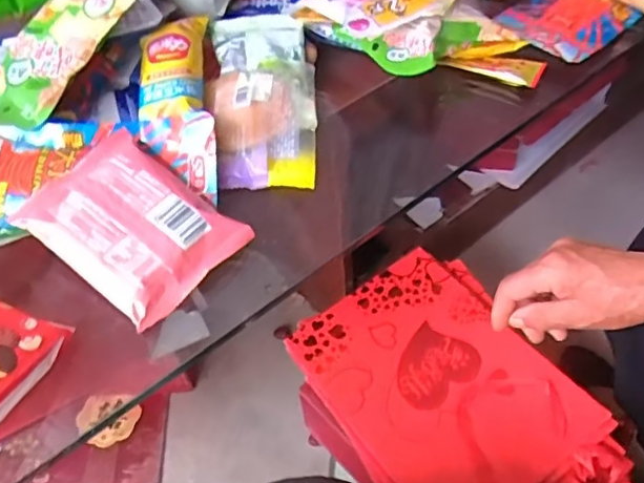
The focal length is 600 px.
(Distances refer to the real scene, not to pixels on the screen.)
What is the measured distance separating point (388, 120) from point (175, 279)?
33.2cm

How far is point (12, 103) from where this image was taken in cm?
52.7

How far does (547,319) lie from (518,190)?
555mm

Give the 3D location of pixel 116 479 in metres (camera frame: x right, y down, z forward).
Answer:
(-0.278, 0.322, 0.824)

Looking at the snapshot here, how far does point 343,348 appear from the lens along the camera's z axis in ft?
2.023

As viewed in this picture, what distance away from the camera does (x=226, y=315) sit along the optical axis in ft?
3.360

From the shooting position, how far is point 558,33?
1.899ft

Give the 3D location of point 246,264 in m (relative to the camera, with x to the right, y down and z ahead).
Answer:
(-0.126, 0.038, 1.007)

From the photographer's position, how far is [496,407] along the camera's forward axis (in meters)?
0.553

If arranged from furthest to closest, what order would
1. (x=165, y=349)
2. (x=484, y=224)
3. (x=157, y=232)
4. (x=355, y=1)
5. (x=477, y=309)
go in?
(x=484, y=224)
(x=165, y=349)
(x=477, y=309)
(x=355, y=1)
(x=157, y=232)

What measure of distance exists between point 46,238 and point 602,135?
0.957 m

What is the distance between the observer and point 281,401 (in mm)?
900

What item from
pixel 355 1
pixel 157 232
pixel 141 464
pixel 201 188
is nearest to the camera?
pixel 157 232

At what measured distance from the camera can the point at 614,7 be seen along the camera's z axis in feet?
1.980

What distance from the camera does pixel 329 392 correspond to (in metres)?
0.588

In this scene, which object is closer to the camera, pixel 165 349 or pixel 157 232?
pixel 157 232

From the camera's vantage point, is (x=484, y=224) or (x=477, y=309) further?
(x=484, y=224)

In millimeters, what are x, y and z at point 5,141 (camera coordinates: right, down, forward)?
(-247, -78, 482)

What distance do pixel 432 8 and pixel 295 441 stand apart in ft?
2.095

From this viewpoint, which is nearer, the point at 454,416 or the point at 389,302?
the point at 454,416

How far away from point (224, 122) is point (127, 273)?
163 mm

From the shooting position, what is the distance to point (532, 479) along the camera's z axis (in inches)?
19.85

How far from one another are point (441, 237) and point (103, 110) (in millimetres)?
563
